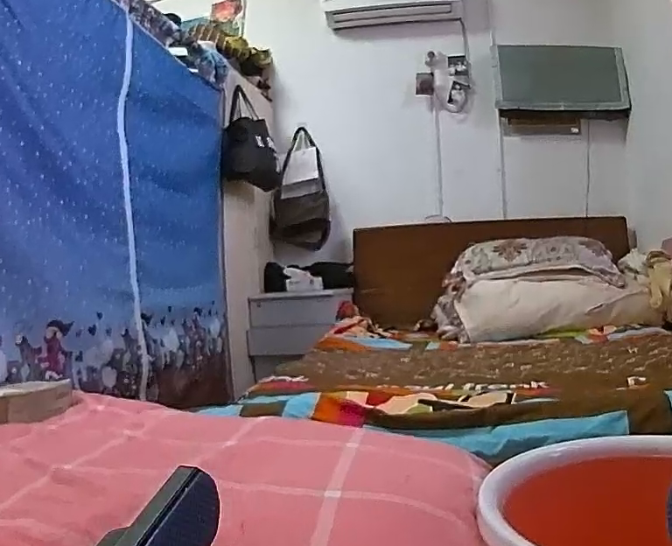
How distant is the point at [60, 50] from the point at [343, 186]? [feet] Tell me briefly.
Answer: Just about 6.1 feet.
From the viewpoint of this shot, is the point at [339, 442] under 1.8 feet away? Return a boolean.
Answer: true
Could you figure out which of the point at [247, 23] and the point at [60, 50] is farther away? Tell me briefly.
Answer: The point at [247, 23], by depth.
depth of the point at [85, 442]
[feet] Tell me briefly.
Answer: Roughly 1.4 feet.
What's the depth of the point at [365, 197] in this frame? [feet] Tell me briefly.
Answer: 9.3 feet from the camera.
